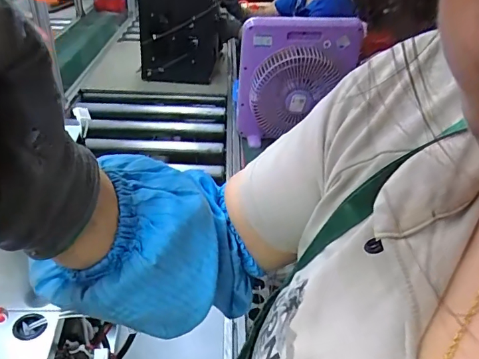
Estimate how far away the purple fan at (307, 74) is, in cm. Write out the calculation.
Edges: (258, 17), (258, 147)
Real size ≈ 36.5 cm
Size in pixels = 147 − 17 = 130 px
Focal length ≈ 430 px
Depth = focal length × real size / size in pixels = 430 × 36.5 / 130 = 120.7 cm
